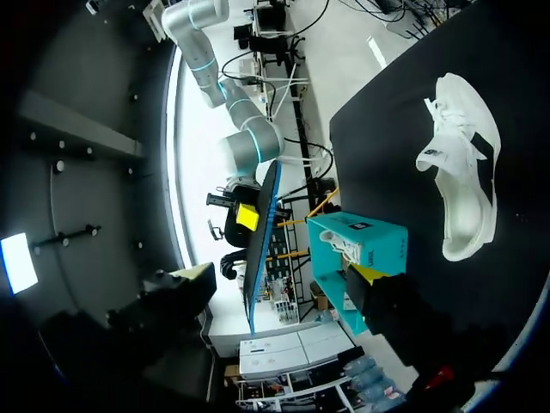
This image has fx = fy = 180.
Estimate depth: pixel 246,331. Answer in m. Format: JSON
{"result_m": 2.82}

Report the depth value at pixel 213,248. Answer in m. Format: JSON
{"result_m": 3.16}

Is pixel 138,219 in excess of 2 m from the lens? Format: JSON
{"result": true}

Order pixel 231,262 and pixel 355,83 by distance to the camera: which is closest? Format: JSON
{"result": "pixel 355,83"}

What's the length of the vector from pixel 287,339 to pixel 320,95? Answer in m. Format: JSON
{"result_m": 4.02}

